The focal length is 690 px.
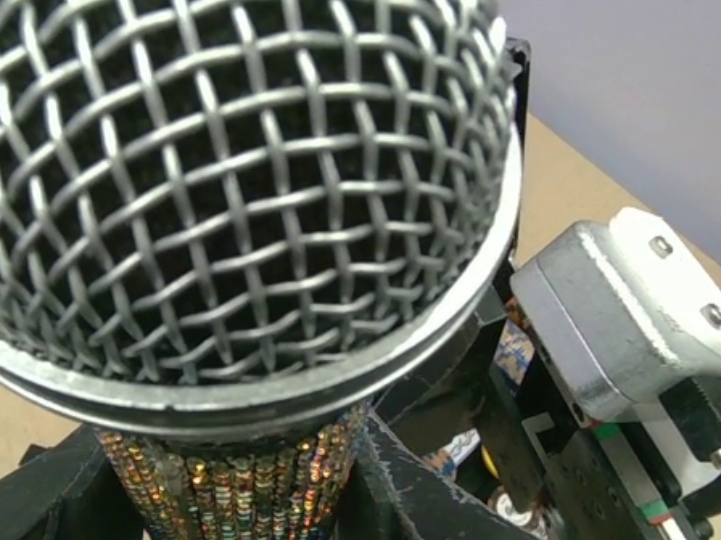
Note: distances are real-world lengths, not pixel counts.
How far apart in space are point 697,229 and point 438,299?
795 millimetres

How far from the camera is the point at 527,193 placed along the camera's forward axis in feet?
2.480

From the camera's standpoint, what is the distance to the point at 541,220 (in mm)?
738

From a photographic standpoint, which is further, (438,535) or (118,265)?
(438,535)

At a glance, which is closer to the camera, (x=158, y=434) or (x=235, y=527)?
(x=158, y=434)

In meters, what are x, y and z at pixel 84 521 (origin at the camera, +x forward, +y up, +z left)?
(0.080, -0.031, 0.034)

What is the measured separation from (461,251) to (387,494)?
0.138ft

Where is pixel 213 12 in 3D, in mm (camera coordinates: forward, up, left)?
(48, 18, 10)

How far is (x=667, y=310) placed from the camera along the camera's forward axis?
15.1 centimetres

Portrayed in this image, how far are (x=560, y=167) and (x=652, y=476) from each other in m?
0.629

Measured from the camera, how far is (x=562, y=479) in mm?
218

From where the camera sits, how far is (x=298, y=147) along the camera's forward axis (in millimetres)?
50

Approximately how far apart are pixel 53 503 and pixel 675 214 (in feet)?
2.641

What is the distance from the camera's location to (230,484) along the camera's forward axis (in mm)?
81

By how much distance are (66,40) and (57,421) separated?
543mm

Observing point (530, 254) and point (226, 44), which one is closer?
point (226, 44)

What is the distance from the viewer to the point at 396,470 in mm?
99

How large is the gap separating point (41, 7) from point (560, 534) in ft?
0.732

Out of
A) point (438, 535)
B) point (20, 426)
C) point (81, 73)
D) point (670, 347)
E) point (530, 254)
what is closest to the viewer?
point (81, 73)

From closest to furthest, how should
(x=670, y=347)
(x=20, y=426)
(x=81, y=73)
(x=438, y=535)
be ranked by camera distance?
(x=81, y=73)
(x=438, y=535)
(x=670, y=347)
(x=20, y=426)

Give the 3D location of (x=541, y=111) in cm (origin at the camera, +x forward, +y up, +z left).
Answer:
(85.3, 18.7, -21.1)

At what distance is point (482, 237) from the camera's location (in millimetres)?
64

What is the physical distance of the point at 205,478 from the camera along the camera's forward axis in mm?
79
